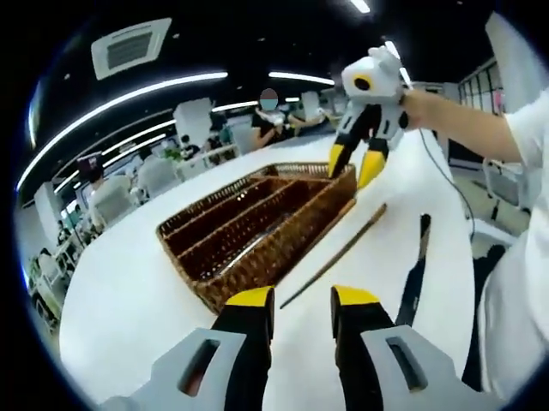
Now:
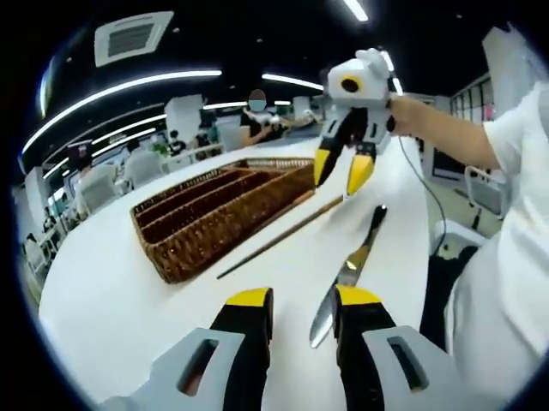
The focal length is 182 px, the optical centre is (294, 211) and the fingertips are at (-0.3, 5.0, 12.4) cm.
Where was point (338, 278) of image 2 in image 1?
[403, 296]
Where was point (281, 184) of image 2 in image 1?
[327, 196]
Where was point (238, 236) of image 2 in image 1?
[290, 257]
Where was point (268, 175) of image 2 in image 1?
[306, 184]
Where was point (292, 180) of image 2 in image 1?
[335, 190]
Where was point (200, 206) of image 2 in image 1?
[240, 225]
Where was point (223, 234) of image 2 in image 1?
[276, 257]
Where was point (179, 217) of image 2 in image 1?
[218, 238]
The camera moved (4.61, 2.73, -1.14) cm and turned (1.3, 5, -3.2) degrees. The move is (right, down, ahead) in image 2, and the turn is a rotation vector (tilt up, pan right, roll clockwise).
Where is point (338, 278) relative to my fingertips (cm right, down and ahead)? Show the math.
Match in image 1: (403, 296)
Lens distortion: too large to triangulate
Depth ≈ 15.3 cm
Right of the camera ≈ 3.9 cm
Down from the camera ≈ 6.1 cm
Offset = (right, down, depth) - fingertips = (3.9, 6.1, 15.3) - (-0.3, 5.0, 12.4) = (4.2, 1.1, 2.9) cm
Between the fingers? no
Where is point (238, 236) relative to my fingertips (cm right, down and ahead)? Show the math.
Match in image 1: (290, 257)
Lens distortion: too large to triangulate
Depth ≈ 22.0 cm
Right of the camera ≈ -7.1 cm
Down from the camera ≈ 3.2 cm
Offset = (right, down, depth) - fingertips = (-7.1, 3.2, 22.0) - (-0.3, 5.0, 12.4) = (-6.8, -1.8, 9.6) cm
Between the fingers? no
